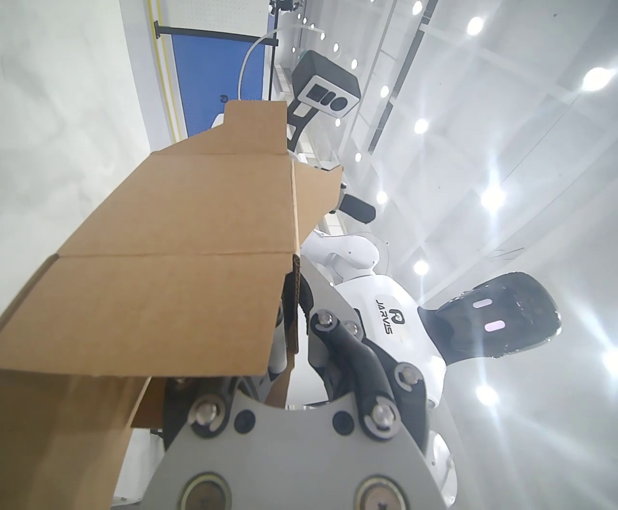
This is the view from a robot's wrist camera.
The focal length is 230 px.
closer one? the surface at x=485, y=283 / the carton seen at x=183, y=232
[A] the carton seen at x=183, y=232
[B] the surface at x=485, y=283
A
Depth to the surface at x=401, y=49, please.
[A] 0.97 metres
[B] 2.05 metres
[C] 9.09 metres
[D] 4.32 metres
D
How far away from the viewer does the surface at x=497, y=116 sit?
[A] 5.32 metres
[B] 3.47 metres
B
